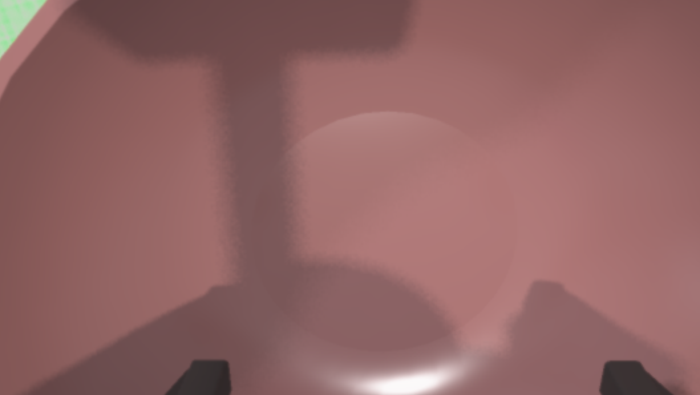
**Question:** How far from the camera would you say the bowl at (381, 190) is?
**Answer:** Looks like 16.4 cm.

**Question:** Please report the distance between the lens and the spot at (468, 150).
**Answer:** Estimated at 16.0 cm.

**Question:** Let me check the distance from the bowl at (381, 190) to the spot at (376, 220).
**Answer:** Roughly 0.9 cm.

